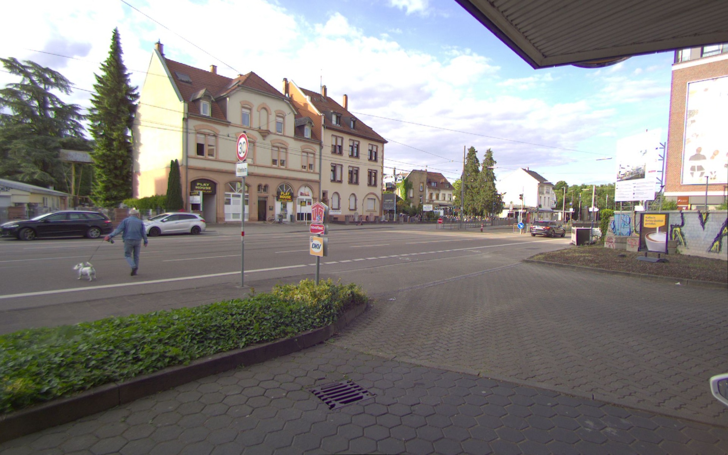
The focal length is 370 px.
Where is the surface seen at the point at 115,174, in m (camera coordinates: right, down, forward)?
(-26.93, -5.70, 39.95)

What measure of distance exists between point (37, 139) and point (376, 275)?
75.3m

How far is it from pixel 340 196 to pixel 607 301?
41.7 metres

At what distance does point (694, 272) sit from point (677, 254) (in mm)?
5987

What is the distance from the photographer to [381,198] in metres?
53.5

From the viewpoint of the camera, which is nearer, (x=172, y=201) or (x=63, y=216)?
(x=63, y=216)

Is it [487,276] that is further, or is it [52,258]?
[52,258]

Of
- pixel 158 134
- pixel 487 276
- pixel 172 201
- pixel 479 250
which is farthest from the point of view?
pixel 158 134

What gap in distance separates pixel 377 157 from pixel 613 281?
4553cm

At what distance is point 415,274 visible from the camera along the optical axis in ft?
35.1

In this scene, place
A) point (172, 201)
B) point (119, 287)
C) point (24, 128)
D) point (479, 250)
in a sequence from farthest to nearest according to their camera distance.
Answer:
point (24, 128), point (172, 201), point (479, 250), point (119, 287)

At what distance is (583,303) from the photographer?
22.4ft

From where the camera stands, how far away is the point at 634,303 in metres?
6.76

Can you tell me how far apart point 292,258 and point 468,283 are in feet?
21.8

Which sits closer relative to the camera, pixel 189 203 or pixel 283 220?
pixel 189 203

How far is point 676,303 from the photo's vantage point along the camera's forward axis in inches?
261

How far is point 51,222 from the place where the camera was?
64.8 ft

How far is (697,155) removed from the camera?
103 ft

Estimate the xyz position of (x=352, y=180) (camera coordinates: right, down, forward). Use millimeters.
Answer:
(-1908, -6274, 49104)

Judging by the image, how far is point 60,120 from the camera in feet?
210

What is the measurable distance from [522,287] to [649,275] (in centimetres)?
364

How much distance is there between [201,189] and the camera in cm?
3423

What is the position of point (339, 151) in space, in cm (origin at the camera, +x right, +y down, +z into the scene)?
(-347, -957, 4724)
